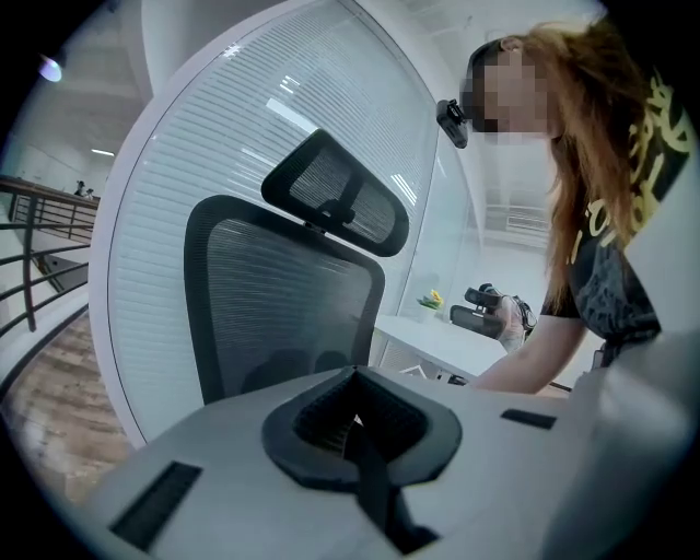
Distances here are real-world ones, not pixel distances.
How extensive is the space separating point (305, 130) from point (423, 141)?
0.795 meters

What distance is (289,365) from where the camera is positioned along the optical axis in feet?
1.060

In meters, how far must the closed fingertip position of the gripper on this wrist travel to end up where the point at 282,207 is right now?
0.265

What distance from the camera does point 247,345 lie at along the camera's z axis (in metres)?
0.269

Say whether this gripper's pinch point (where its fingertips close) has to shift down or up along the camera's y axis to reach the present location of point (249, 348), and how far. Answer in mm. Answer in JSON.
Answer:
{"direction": "down", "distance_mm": 73}

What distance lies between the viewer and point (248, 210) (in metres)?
0.261

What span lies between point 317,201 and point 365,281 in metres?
0.291

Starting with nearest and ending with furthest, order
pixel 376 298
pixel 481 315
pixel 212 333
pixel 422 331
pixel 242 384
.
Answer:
pixel 212 333 < pixel 242 384 < pixel 376 298 < pixel 422 331 < pixel 481 315

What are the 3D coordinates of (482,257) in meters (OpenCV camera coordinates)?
(2.962, -0.543, 3.136)

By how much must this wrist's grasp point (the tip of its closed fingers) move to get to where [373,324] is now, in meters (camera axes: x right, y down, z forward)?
(0.063, 0.086, 0.413)

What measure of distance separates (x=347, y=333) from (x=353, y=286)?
0.138m

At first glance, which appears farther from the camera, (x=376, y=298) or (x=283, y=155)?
(x=376, y=298)

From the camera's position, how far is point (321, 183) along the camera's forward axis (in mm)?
273

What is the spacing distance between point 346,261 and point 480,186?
311.1 cm

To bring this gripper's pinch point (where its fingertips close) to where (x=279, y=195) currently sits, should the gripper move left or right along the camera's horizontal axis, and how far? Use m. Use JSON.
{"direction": "left", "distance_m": 0.124}

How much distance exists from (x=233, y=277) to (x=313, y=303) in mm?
186

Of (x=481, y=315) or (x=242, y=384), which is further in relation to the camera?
(x=481, y=315)

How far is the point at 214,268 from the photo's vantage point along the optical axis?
231 mm

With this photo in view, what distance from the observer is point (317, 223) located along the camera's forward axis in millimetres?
327

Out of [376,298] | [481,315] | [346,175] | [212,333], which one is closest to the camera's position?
[212,333]

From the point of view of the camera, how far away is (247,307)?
27.6cm

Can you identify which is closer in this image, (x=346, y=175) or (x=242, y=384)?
(x=242, y=384)

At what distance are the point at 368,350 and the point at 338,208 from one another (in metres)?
0.418

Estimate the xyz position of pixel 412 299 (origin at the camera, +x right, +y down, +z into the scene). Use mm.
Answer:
(376, 108, 975)

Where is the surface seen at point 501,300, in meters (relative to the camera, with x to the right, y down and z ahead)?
(1.308, 0.163, 1.145)

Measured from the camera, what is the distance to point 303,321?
365 millimetres

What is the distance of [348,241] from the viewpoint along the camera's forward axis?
1.287 feet
